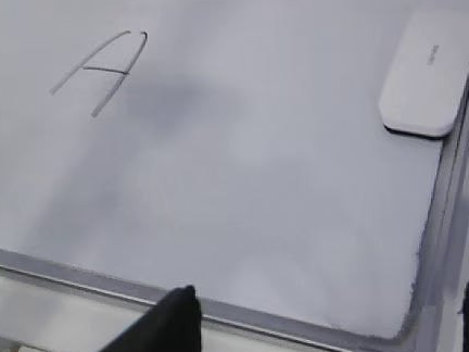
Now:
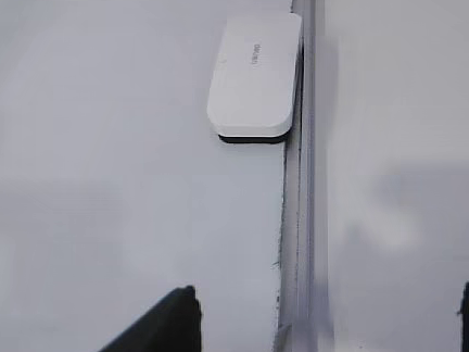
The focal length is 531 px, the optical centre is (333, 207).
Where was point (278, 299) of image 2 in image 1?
[413, 285]
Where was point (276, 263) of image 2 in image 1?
[416, 254]
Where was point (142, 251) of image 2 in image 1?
[307, 218]
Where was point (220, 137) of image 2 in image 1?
[386, 127]
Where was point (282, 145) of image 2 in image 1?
[440, 142]
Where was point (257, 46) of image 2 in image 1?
[436, 47]
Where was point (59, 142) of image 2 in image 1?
[253, 109]
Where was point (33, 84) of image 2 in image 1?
[237, 52]
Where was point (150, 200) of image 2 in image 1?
[318, 174]
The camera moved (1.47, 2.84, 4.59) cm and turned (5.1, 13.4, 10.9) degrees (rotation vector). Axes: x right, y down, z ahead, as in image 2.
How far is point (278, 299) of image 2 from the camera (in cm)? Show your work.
Match in image 1: (413, 285)
Lens distortion: small
Without the rotation = (413, 285) rotated by (-5.1, -13.4, -10.9) degrees = (307, 328)
Disparity in x = 307 - 278 = 29 px
Pixels from centre = 307 - 333 = -26 px
Depth = (focal length * move right - pixels from centre * move ahead) / disparity = (531 * 1.47 - (-26) * 4.59) / 29 = (780.57 - (-119.34)) / 29 = 899.91 / 29 = 31.0 cm
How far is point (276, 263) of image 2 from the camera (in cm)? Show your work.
Match in image 1: (416, 254)
Lens distortion: small
Without the rotation = (416, 254) rotated by (-5.1, -13.4, -10.9) degrees = (304, 296)
Disparity in y = 296 - 263 = 33 px
Pixels from centre = 296 - 207 = 89 px
Depth = (focal length * move down - pixels from centre * move ahead) / disparity = (531 * 2.84 - 89 * 4.59) / 33 = (1508.04 - 408.51) / 33 = 1099.53 / 33 = 33.3 cm
